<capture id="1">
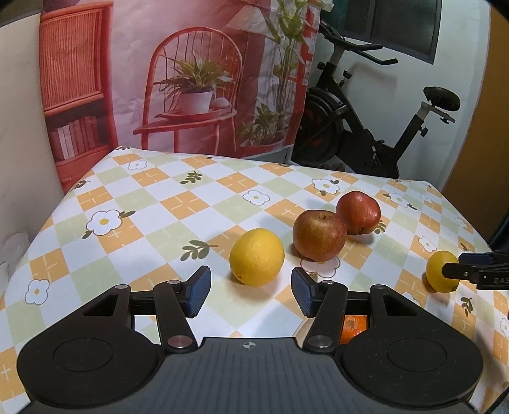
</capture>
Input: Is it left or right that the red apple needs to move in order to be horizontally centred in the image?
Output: Left
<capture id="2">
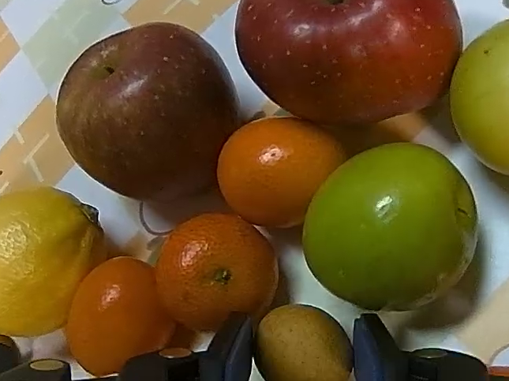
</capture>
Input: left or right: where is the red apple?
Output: Right
